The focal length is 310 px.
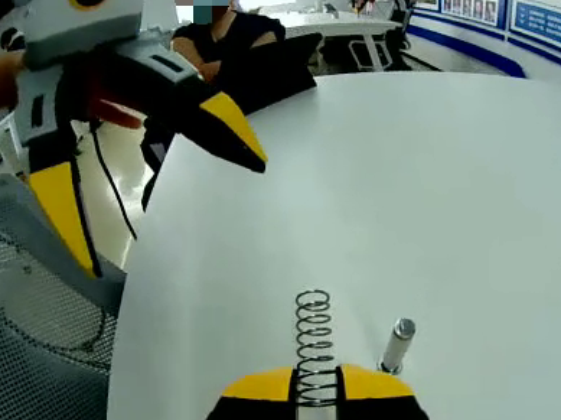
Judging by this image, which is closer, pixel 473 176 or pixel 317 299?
pixel 317 299

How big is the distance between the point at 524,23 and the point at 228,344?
2.913m

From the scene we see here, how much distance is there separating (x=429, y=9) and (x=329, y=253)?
4020 mm

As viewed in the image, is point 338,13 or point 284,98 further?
point 338,13

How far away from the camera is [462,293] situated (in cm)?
20.1

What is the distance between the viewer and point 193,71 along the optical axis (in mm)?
163

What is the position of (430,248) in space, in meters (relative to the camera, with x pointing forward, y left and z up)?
(0.242, -0.131, -0.034)

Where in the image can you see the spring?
(315, 345)

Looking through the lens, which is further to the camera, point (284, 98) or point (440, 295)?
point (284, 98)

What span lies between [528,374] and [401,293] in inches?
4.80

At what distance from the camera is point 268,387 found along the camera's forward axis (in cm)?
8.3

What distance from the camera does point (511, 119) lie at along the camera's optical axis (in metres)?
0.429

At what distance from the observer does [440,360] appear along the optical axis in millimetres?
167

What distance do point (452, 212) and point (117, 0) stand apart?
12.96 inches

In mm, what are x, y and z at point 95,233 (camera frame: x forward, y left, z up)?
(1623, 1143, -125)

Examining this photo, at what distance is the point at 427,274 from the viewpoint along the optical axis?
222mm

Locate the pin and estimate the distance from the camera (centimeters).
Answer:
[397, 345], 14.1 centimeters

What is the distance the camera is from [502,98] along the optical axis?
51.0 centimetres

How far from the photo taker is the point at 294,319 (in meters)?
0.213
